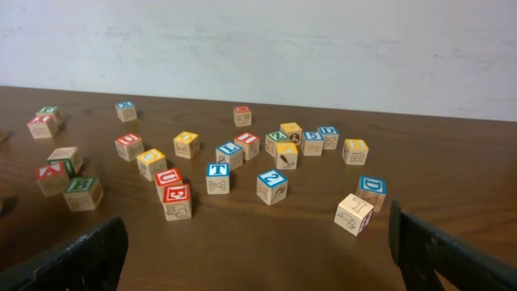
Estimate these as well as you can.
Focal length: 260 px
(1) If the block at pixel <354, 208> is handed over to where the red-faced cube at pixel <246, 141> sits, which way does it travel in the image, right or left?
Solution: left
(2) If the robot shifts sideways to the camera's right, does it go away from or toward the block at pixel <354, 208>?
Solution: toward
